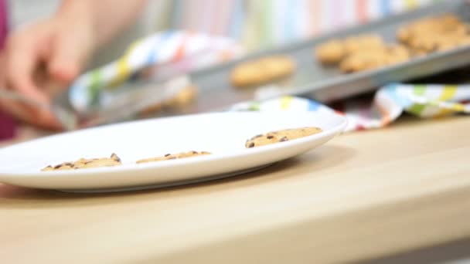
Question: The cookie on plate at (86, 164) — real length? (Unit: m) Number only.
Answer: 0.062

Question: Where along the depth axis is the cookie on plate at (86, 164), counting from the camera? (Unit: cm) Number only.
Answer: 79.3

